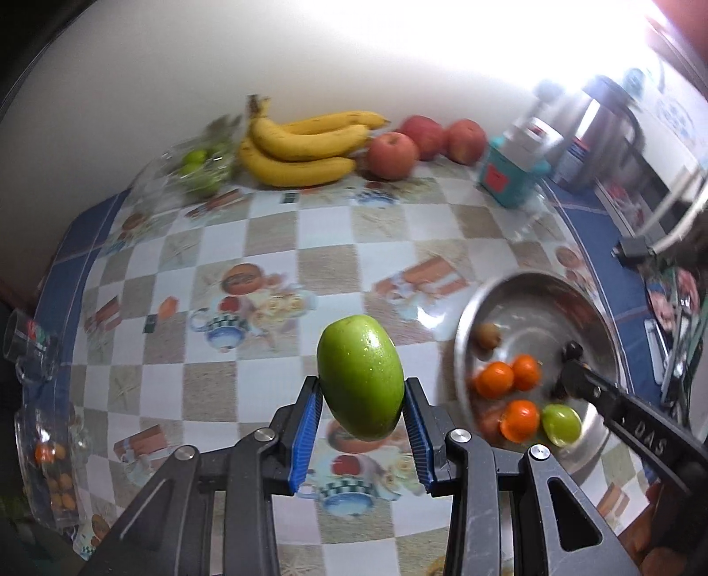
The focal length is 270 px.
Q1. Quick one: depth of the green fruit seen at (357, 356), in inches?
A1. Roughly 4.1 inches

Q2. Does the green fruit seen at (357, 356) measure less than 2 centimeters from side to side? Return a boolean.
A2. False

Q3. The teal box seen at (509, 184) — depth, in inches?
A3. Roughly 11.9 inches

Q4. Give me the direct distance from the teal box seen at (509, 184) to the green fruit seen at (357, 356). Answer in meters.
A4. Roughly 0.348 meters

